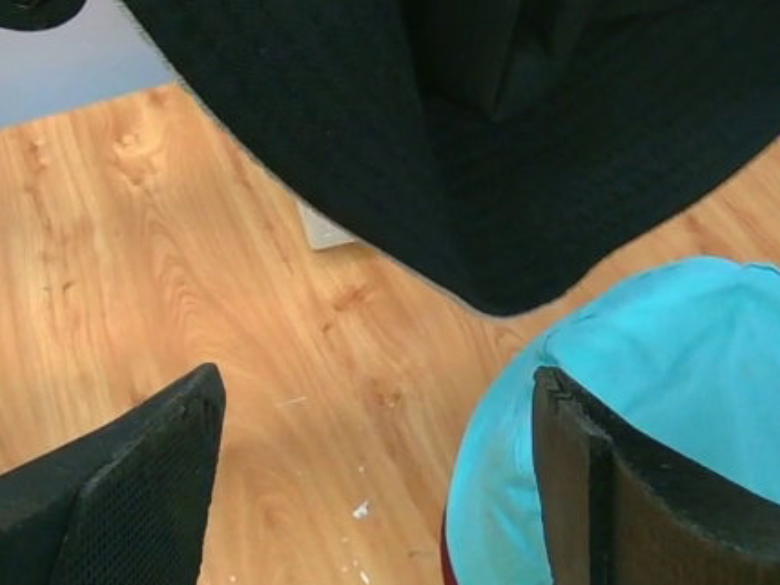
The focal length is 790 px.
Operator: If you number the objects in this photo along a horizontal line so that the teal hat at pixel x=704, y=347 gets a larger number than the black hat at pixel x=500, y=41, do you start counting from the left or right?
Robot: Left
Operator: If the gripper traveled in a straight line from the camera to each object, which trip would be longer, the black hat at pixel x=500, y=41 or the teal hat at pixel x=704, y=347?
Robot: The teal hat
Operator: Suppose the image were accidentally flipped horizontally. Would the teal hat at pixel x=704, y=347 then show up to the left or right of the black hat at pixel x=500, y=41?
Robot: Left
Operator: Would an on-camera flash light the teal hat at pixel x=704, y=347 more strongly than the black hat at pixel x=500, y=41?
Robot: No
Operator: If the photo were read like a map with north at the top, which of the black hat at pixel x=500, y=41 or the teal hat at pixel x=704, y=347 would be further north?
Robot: The black hat
